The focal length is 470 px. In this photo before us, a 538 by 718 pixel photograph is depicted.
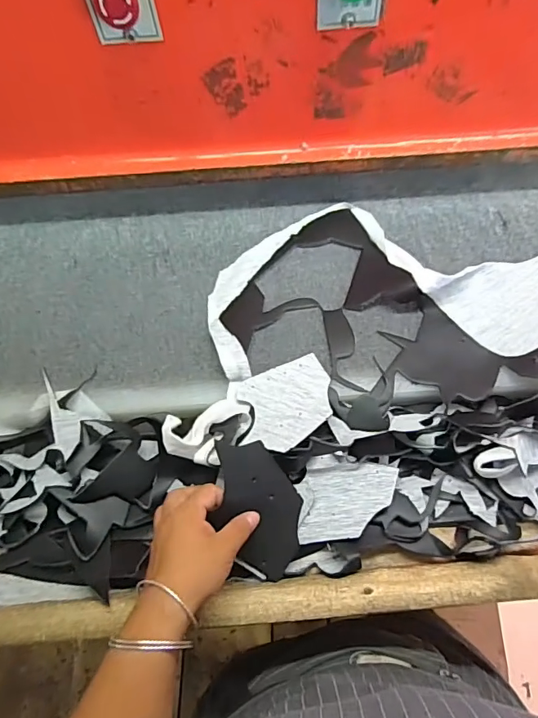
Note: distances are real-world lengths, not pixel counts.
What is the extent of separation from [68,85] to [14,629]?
54.8cm

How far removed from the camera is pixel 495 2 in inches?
19.33

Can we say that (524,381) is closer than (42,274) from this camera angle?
Yes

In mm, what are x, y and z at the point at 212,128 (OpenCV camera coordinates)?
(-62, -261, 595)

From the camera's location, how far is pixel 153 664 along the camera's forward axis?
322mm

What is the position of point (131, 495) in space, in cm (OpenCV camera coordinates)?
(-14.7, 15.1, 49.9)

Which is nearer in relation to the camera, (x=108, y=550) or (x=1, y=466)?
(x=108, y=550)

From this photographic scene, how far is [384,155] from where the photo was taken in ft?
1.99

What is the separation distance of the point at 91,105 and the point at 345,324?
37.1 cm

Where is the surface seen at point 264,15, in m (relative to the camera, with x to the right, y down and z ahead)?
(-0.002, -0.321, 0.499)

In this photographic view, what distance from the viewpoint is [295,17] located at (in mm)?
500

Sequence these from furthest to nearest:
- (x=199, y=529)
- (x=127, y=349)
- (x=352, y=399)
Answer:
1. (x=127, y=349)
2. (x=352, y=399)
3. (x=199, y=529)

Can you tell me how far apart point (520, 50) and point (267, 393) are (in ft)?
1.48

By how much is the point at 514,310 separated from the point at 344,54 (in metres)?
0.33

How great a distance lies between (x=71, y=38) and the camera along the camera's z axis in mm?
516

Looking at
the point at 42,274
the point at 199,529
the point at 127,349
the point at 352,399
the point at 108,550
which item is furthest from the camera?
the point at 42,274

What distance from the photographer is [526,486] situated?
0.45 metres

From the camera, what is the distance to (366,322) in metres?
0.57

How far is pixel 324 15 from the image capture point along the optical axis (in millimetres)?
498

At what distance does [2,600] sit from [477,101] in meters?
0.73

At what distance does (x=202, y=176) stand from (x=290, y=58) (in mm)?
163

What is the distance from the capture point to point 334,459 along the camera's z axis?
48.5cm

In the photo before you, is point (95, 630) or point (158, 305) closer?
point (95, 630)
